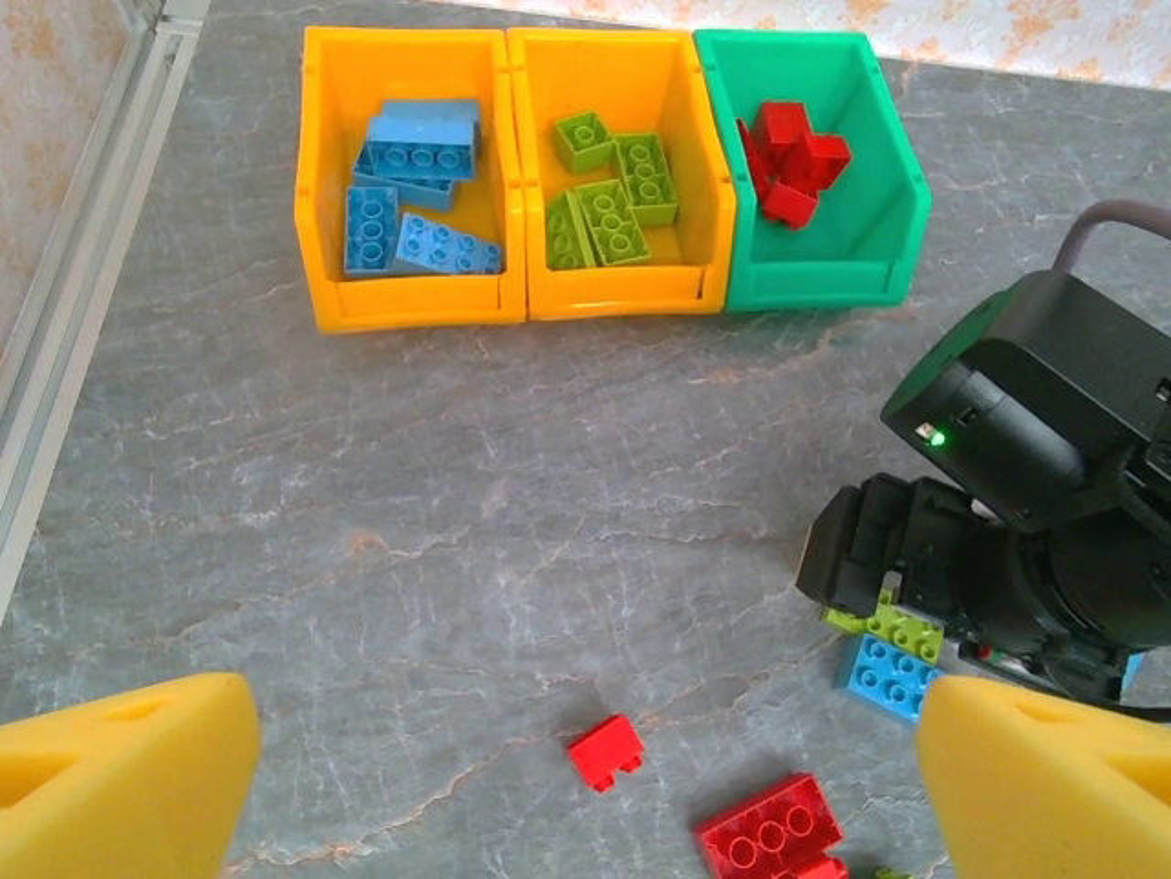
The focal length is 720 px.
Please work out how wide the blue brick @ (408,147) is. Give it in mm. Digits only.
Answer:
35
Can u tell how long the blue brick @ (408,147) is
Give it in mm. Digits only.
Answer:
66
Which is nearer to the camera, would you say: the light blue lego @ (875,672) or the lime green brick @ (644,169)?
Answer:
light blue lego
